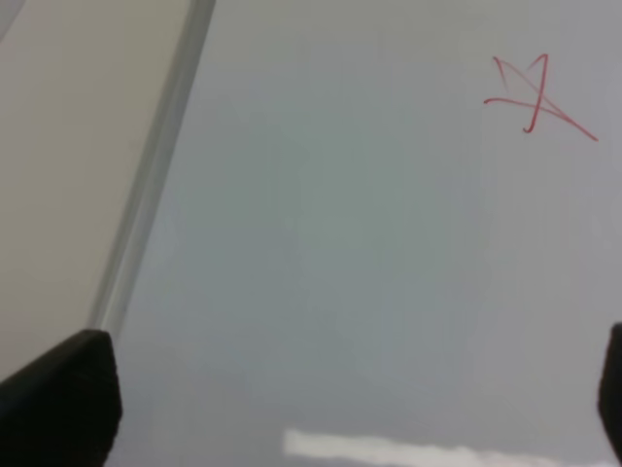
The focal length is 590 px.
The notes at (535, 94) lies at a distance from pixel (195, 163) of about twenty-two centimetres.
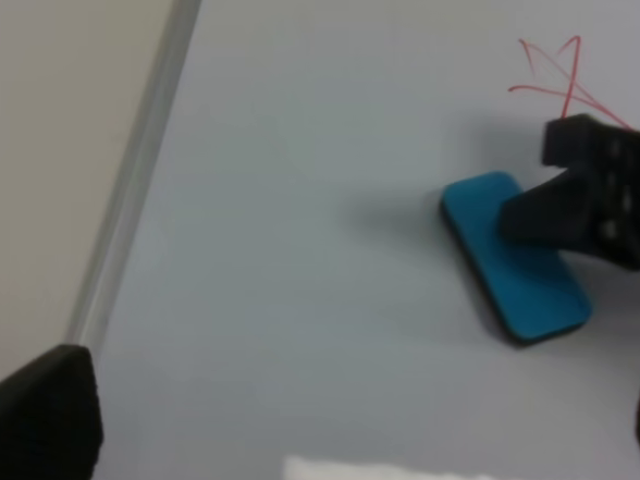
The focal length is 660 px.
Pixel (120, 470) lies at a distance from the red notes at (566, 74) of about thirty-three centimetres.
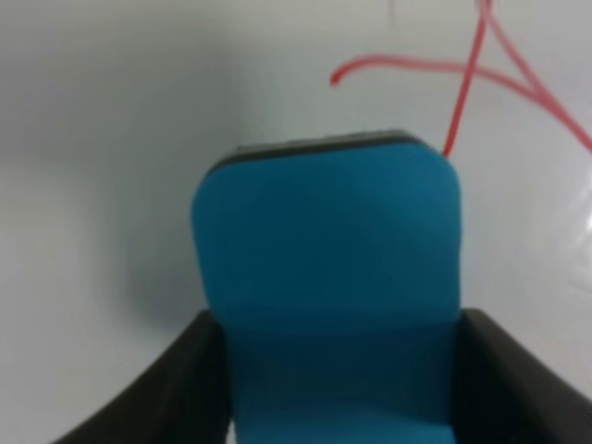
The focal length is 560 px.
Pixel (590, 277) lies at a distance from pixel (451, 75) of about seven centimetres.
